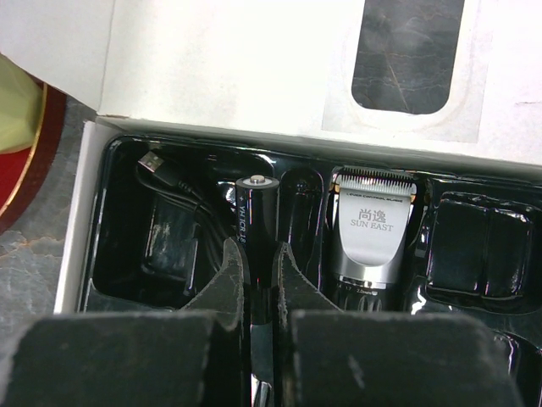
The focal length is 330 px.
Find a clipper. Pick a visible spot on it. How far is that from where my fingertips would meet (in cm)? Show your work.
Where the fingertips would meet: pixel (265, 250), depth: about 14.9 cm
Clipper: pixel (375, 198), depth: about 18.1 cm
Forward = object depth - fingertip depth = 18.1 - 14.9 = 3.2 cm
Right of the fingertips: about 6.0 cm
Down from the fingertips: about -2.4 cm
Distance = sqrt(forward^2 + right^2 + down^2) = sqrt(3.2^2 + 6.0^2 + (-2.4)^2) = 7.2 cm
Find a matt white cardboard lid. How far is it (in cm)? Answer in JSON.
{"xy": [260, 68], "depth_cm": 17.2}
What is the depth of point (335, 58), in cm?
16.4
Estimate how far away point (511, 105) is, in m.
0.148
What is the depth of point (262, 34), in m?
0.172
